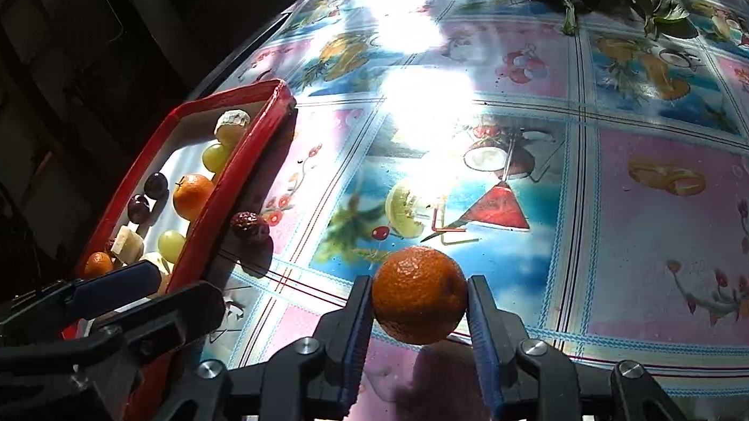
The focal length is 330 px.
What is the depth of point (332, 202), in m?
0.194
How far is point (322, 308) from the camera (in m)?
0.156
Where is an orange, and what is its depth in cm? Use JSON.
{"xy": [421, 294], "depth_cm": 10.0}
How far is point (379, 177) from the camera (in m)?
0.197
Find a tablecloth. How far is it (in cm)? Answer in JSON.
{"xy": [677, 235], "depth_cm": 12.8}
